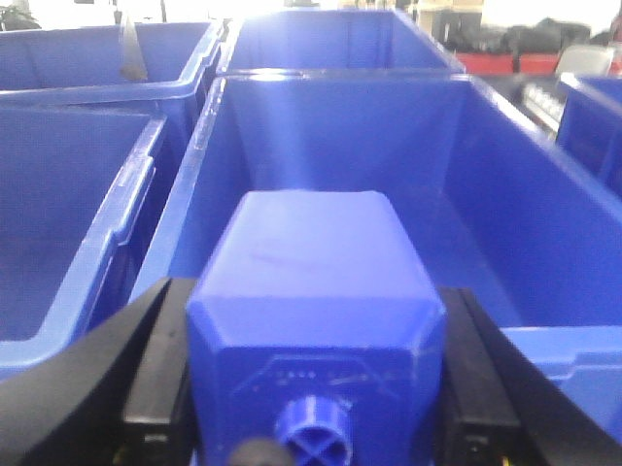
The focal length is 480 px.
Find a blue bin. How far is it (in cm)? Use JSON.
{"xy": [290, 39], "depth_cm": 102.3}
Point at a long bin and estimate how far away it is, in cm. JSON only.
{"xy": [506, 220], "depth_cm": 52.9}
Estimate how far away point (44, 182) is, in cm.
56.3
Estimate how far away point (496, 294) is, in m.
0.529
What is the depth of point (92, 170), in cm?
55.8
